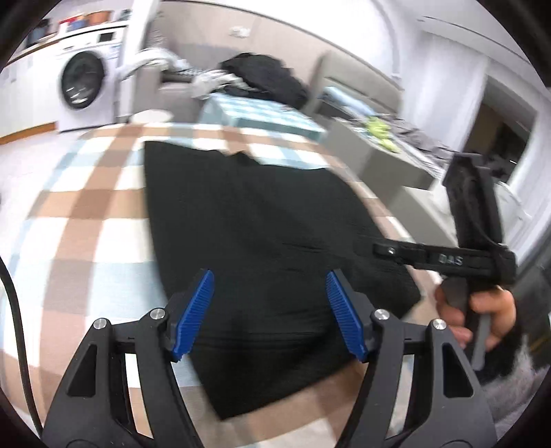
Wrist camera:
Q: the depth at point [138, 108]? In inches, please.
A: 51.7 in
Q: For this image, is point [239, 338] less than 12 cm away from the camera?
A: no
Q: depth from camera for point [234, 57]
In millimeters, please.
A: 1985 mm
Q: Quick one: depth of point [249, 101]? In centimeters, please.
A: 150.3 cm
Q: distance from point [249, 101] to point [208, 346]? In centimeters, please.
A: 170.8 cm
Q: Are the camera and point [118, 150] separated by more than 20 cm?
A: yes
